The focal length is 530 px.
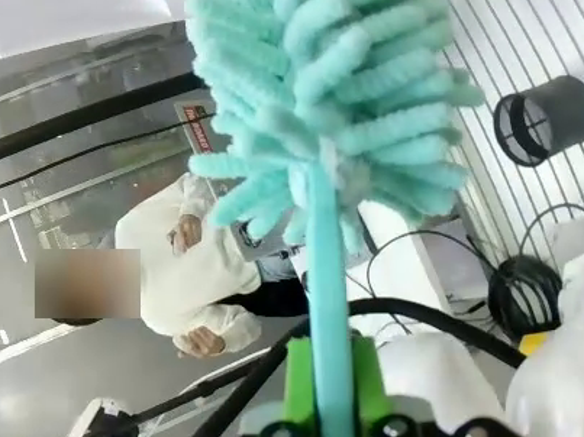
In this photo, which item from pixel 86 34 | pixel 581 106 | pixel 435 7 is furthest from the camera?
pixel 86 34

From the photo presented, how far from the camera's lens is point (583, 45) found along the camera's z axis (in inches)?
18.17

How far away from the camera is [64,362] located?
102.48 inches

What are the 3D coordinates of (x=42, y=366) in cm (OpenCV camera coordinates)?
(-134.6, 80.5, 256.2)

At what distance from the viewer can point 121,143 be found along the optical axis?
2885 mm

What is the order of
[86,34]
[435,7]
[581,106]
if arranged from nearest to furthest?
[435,7]
[581,106]
[86,34]

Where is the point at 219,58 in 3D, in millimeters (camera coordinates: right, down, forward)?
(-19, -42, 133)

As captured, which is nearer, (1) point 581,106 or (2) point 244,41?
(2) point 244,41

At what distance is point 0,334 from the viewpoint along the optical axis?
2.52 m

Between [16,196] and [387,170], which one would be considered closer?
[387,170]

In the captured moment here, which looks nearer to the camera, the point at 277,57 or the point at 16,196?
the point at 277,57

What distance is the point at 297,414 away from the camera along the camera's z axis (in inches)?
4.30

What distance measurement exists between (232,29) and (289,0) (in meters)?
0.02

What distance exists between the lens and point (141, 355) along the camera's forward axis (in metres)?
2.75

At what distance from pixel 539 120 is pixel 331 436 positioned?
0.45 metres

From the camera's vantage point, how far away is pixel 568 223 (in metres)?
0.55

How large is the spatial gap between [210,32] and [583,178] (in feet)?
1.70

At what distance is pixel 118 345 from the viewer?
2710mm

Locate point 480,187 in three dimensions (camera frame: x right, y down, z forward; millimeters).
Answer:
(259, -43, 693)

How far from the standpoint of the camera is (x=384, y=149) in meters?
0.13

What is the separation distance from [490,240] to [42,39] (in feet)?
2.25

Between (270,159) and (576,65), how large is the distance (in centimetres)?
48.2

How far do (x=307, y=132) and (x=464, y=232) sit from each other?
674mm
